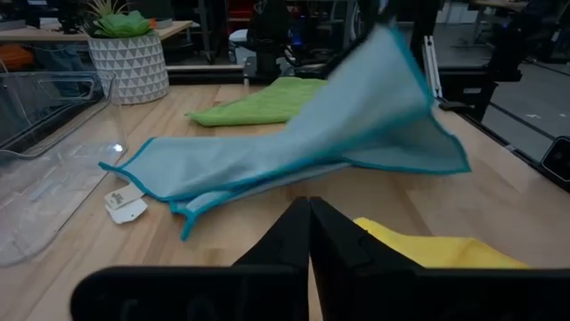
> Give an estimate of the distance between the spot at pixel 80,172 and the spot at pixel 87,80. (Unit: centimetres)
14.8 cm
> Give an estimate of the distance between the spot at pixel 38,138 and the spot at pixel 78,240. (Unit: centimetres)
28.3 cm
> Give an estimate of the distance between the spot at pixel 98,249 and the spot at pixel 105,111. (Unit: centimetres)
21.1 cm
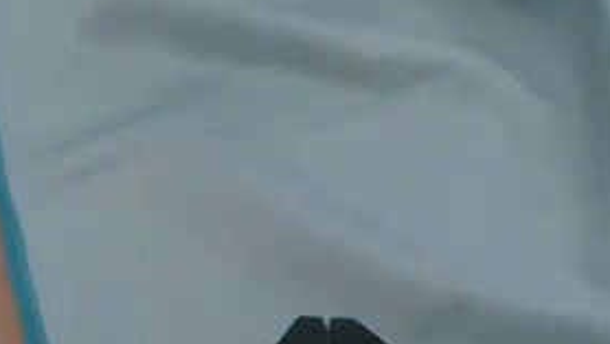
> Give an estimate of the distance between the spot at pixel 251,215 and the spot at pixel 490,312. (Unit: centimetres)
7.4 cm
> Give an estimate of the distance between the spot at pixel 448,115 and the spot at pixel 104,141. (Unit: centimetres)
11.2 cm
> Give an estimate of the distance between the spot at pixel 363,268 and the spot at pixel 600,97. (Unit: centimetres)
10.0 cm
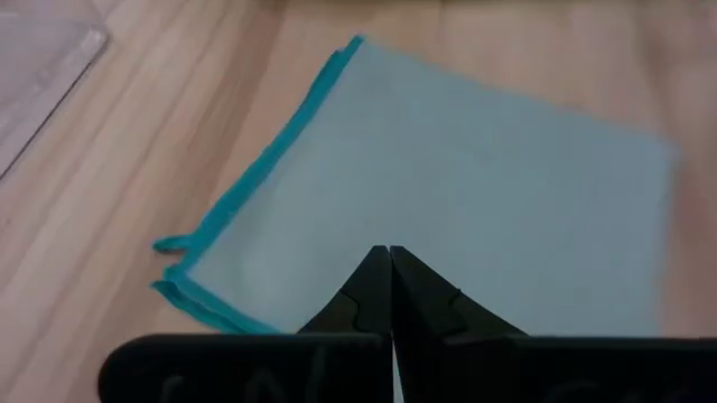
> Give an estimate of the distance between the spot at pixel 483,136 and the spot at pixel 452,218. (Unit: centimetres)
5.8 cm
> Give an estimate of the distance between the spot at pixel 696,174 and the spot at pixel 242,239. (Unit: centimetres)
23.9 cm
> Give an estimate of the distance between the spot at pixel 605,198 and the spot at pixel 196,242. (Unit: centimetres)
20.9 cm
